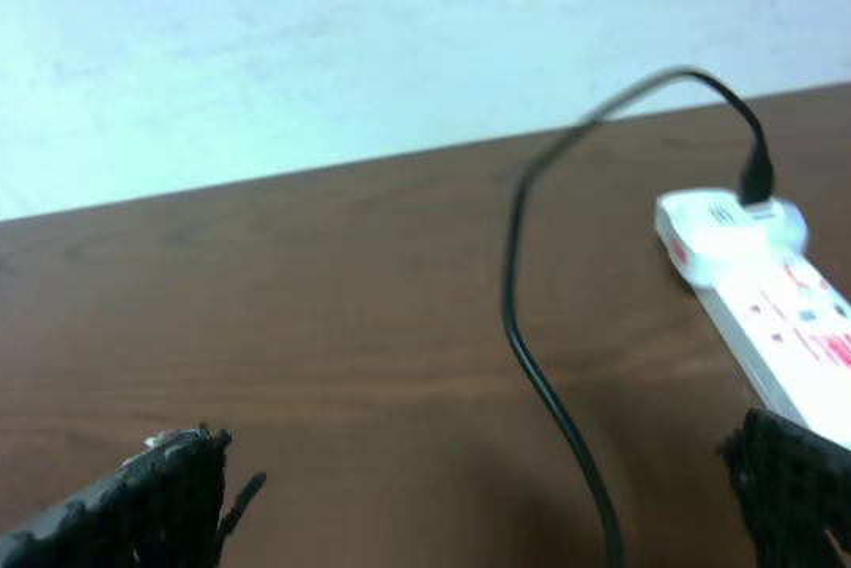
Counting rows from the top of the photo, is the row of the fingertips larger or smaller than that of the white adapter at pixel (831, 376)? larger
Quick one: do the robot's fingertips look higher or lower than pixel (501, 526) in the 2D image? higher
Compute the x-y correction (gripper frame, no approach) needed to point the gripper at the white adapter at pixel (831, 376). right by 17.2 centimeters, then down by 6.8 centimeters
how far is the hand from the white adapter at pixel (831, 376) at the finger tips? 22.4 centimeters
